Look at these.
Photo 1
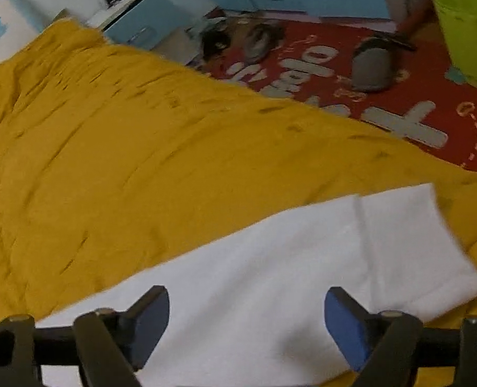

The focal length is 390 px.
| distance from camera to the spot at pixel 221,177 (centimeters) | 37.8 |
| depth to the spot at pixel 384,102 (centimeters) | 109.9 |
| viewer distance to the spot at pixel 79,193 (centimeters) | 49.9 |
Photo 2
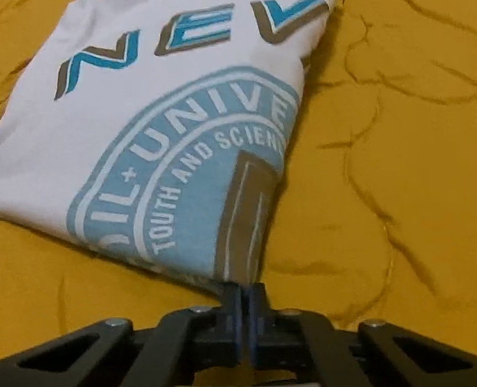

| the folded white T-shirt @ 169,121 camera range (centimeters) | 19.3 |
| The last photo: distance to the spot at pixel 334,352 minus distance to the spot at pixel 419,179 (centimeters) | -11.2 |
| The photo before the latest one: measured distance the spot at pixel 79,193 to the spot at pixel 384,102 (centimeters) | 92.6 |
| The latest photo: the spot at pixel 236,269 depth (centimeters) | 15.3 |
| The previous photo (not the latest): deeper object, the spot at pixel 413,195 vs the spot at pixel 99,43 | spot at pixel 99,43 |
